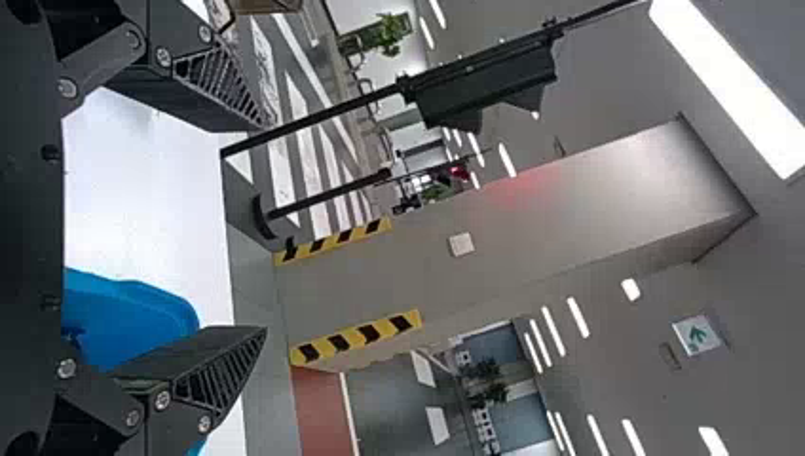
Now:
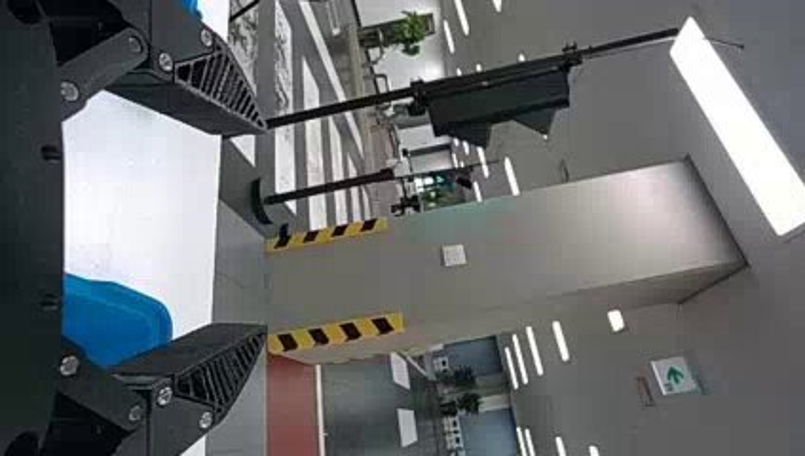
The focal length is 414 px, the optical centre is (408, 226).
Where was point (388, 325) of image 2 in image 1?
[406, 323]
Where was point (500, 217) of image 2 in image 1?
[500, 200]
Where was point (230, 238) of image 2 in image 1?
[240, 255]
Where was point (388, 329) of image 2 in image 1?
[406, 327]
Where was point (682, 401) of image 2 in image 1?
[708, 359]
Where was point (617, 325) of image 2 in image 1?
[633, 294]
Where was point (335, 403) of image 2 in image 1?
[363, 409]
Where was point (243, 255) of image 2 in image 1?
[254, 272]
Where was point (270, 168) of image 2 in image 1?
[268, 183]
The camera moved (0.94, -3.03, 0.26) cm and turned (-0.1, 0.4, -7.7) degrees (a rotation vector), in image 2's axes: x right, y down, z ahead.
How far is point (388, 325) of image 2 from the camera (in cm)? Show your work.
Same point in image 1: (406, 323)
Lens distortion: small
Corrected for the turn = (406, 323) rotated by (0.1, -0.4, 7.7) degrees = (390, 321)
Parallax in y = 321 - 325 = -4 px, too small to triangulate
Depth ≈ 233.2 cm
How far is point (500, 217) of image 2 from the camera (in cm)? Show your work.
Same point in image 1: (500, 200)
Lens distortion: small
Corrected for the turn = (500, 200) rotated by (0.1, -0.4, 7.7) degrees = (500, 212)
Parallax in y = 212 - 217 = -5 px, too small to triangulate
Depth ≈ 251.7 cm
